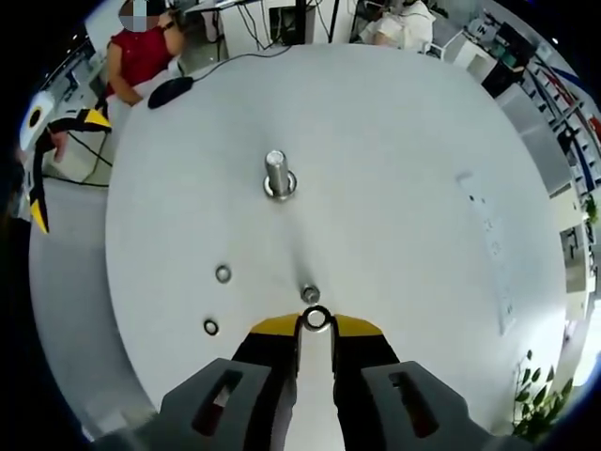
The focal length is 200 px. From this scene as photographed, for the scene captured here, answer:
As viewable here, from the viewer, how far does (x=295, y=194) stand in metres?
0.227

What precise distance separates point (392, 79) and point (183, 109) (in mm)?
424

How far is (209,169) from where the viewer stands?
0.232m

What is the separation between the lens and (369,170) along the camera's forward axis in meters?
0.241

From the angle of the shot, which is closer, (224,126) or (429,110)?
(224,126)

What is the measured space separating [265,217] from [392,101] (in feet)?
1.006

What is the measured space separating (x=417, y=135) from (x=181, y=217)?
1.211 ft

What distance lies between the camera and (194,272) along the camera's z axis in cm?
19.9

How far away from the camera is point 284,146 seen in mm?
244

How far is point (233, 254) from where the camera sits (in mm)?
207

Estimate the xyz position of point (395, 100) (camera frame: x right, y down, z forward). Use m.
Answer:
(0.164, -0.242, 0.288)

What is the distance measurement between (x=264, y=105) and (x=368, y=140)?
16.9 cm

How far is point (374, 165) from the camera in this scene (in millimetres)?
243

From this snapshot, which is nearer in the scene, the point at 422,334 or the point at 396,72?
the point at 422,334

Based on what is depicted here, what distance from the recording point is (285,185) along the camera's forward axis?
19.6 centimetres

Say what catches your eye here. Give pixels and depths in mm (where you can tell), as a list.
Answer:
- small upright bolt (311, 293): 199 mm
- washer (316, 318)
- large upright bolt (276, 174): 173 mm

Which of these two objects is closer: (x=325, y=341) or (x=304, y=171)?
(x=325, y=341)

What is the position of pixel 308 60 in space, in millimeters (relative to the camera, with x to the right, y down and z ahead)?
(2, -359, 310)
